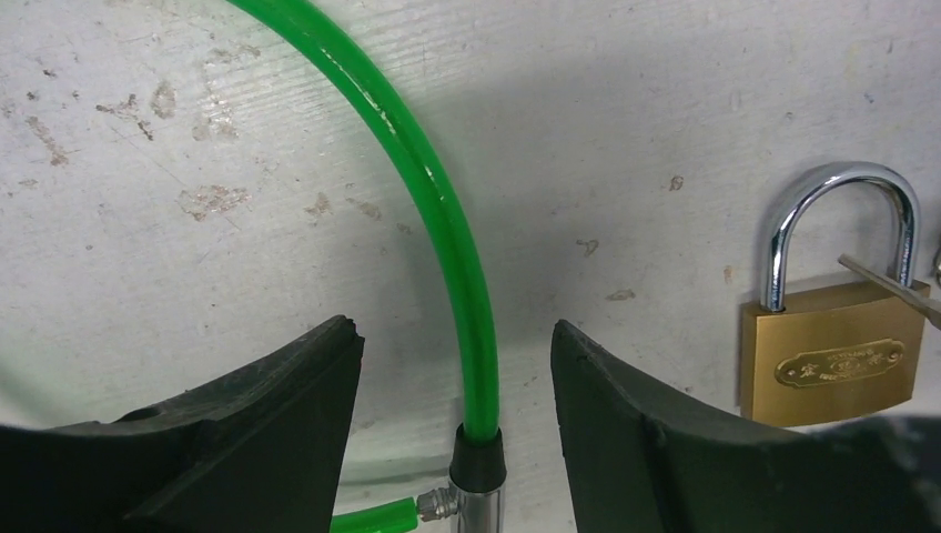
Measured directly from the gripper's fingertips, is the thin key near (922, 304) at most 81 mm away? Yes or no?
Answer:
No
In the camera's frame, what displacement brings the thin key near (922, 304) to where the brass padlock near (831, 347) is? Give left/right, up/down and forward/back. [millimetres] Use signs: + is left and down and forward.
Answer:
[25, 16, 9]
